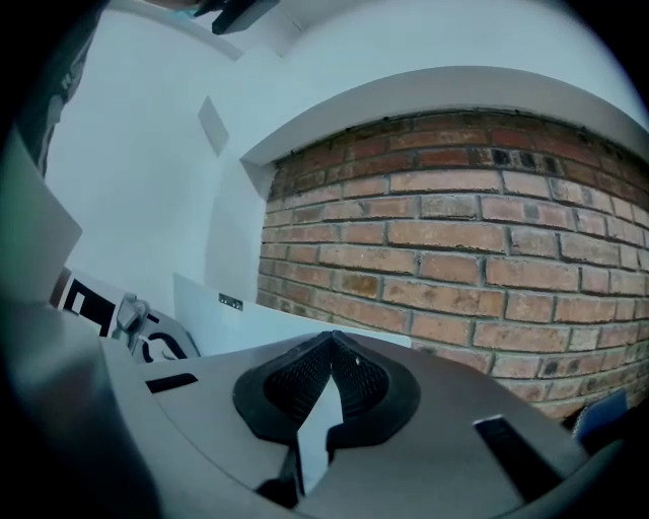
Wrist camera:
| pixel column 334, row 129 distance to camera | 34.2 centimeters |
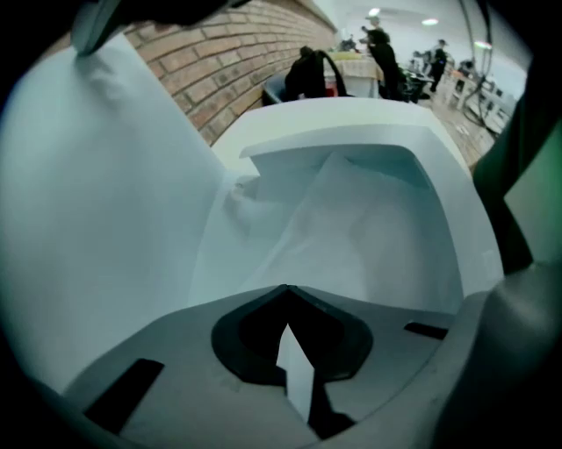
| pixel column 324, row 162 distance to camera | 15.2 centimeters |
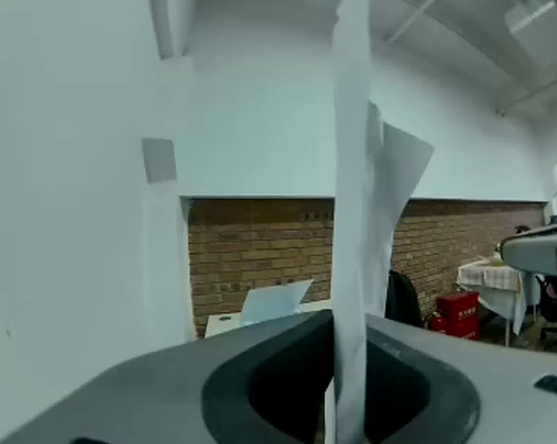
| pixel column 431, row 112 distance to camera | 175.1 centimeters |
